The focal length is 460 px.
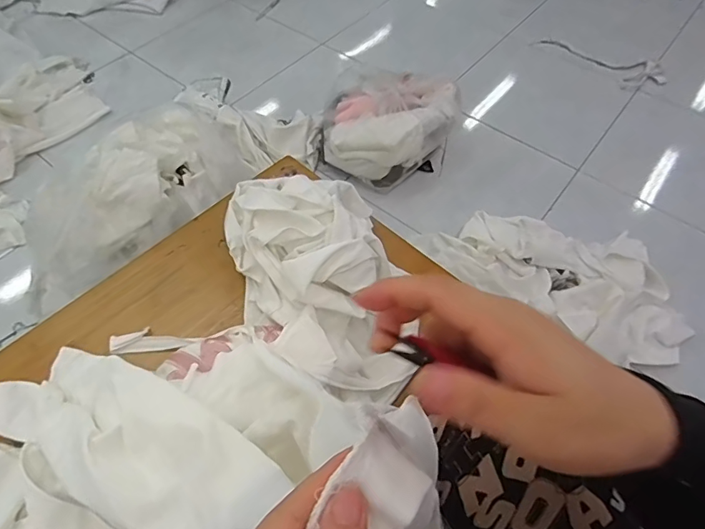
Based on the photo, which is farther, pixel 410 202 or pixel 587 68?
pixel 587 68

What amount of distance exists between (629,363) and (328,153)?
28.43 inches

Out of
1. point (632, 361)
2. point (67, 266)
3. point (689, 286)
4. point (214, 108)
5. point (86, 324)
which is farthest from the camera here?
point (214, 108)

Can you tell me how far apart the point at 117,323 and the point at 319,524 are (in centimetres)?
52.2

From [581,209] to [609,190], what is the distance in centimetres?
7.8

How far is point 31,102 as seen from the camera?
1.11 metres

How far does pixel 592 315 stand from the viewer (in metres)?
0.85

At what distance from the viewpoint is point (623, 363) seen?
0.83 meters

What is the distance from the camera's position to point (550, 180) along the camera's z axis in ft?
3.61

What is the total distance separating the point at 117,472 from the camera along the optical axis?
1.333ft

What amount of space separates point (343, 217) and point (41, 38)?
1361 mm

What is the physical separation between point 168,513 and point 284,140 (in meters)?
0.83

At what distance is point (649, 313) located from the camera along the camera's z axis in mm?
866

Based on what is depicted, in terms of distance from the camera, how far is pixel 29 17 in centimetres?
135.0

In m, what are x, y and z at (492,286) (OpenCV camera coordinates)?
(0.244, 0.038, 0.821)

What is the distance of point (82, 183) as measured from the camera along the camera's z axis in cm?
76.8

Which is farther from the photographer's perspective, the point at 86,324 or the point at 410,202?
the point at 410,202

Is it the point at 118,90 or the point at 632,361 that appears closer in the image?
the point at 632,361

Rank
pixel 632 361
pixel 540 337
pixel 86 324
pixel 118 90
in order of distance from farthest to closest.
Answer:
pixel 118 90 → pixel 632 361 → pixel 86 324 → pixel 540 337

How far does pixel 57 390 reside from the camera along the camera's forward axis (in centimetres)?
53.2

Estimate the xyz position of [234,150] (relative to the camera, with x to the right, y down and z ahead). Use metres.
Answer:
(-0.267, -0.258, 1.007)

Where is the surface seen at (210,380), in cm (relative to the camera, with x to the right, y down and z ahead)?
(-14.8, 11.9, 47.1)

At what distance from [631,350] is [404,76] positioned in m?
0.72
